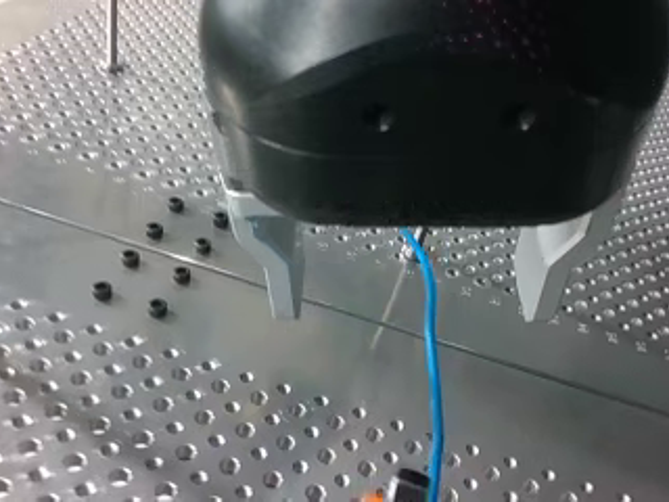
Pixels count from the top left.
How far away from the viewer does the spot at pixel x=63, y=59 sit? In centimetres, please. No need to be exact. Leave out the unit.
54
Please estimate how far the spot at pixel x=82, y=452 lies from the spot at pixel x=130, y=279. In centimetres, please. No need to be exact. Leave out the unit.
11
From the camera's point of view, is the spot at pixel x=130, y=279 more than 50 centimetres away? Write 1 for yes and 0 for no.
0
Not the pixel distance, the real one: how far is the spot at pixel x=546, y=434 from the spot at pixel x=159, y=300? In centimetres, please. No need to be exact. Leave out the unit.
22
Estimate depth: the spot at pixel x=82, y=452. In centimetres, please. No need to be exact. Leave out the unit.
27
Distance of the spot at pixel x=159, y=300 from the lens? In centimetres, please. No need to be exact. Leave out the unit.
35
